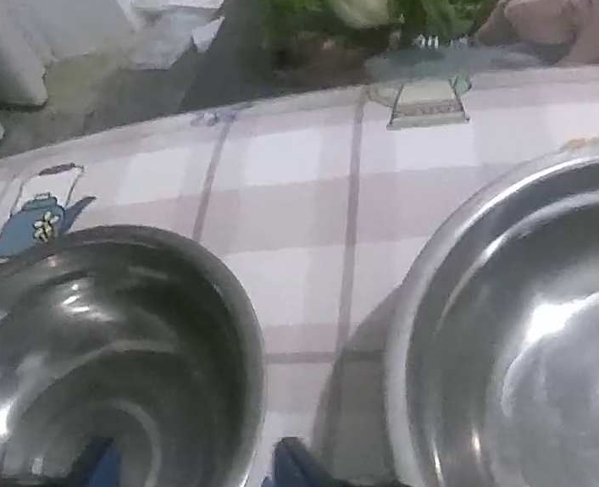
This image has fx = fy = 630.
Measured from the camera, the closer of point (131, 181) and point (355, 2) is point (131, 181).
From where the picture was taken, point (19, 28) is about 1373 mm away.
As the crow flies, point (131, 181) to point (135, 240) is 138 mm.
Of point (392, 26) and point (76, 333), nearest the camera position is point (76, 333).
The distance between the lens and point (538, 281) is 213 mm.
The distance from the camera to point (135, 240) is 203 mm.
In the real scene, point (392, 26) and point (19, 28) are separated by 1255 mm, point to point.
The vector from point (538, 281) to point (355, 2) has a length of 281 mm.
